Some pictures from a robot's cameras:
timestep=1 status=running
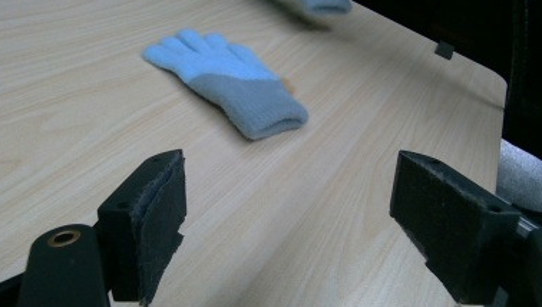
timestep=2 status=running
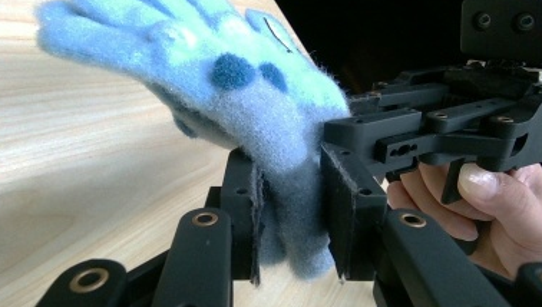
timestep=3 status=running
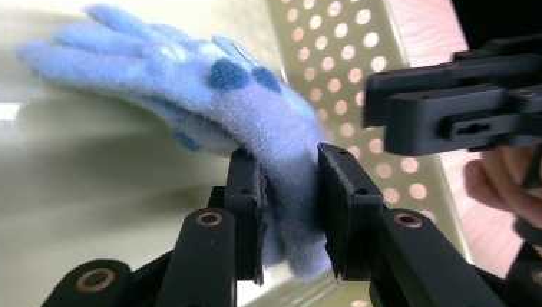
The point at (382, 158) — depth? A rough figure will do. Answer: approximately 19 cm
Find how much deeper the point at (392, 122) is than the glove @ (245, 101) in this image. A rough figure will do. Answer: approximately 4 cm
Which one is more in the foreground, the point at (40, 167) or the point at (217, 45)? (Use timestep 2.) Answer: the point at (217, 45)
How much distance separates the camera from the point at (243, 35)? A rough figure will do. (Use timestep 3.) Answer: approximately 21 cm
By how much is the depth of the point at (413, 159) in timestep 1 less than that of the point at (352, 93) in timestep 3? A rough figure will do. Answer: 10 cm
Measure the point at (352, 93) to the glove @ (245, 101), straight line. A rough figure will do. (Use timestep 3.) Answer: approximately 13 cm
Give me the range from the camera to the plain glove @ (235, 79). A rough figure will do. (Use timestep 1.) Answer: approximately 22 cm
